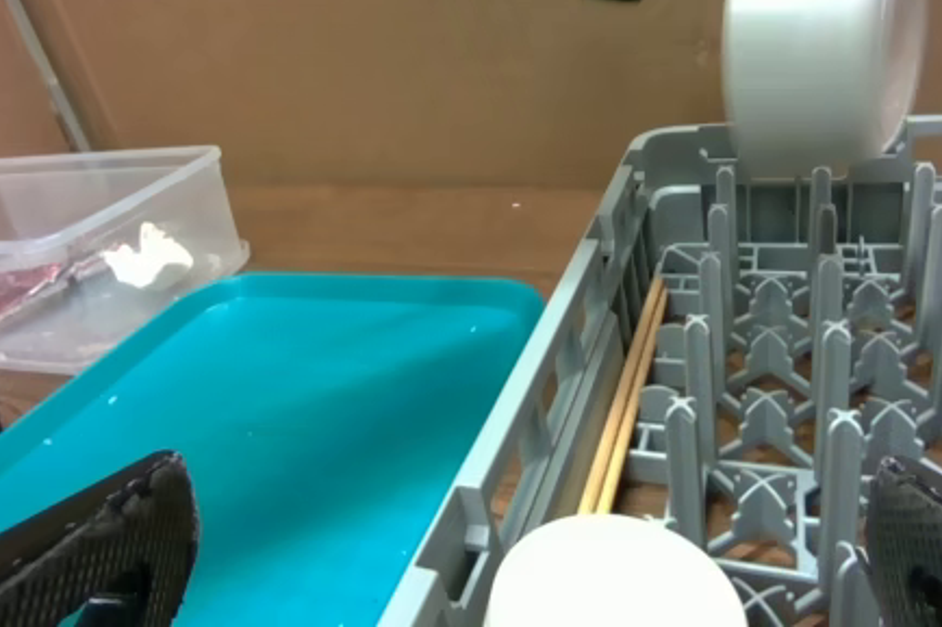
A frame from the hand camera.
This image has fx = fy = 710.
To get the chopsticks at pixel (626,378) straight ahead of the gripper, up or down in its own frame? down
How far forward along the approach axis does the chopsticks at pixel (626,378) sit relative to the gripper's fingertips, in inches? approximately 8.6 inches
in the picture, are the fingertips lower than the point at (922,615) no
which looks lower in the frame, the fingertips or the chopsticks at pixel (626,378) the fingertips
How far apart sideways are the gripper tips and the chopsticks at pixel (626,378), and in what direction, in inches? 1.9 inches to the right
